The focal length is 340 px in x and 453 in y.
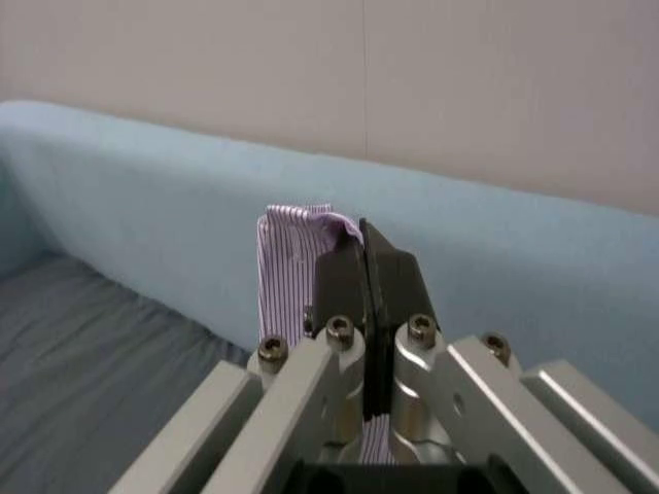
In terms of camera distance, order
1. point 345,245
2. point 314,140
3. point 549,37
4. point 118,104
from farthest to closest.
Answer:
point 118,104 → point 314,140 → point 549,37 → point 345,245

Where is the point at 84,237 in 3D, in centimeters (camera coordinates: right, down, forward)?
(-74.6, -2.6, 102.9)

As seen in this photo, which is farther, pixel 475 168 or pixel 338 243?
pixel 475 168

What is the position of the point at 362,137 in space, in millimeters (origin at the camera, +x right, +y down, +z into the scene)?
(67, -154, 619)

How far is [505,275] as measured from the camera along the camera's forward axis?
467 millimetres

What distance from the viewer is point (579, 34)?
42.1 centimetres

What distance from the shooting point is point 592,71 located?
431 millimetres

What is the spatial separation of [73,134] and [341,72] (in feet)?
2.474

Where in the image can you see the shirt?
(288, 268)

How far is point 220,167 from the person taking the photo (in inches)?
26.82

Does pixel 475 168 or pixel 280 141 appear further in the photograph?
pixel 280 141

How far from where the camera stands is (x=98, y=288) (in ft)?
3.305

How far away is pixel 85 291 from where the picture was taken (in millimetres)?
995

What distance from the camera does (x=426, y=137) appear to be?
0.566m

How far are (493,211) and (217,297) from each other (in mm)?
629

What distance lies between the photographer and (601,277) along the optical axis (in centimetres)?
41.8

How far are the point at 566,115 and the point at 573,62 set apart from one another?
54 millimetres

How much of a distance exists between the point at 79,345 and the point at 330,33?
824 mm
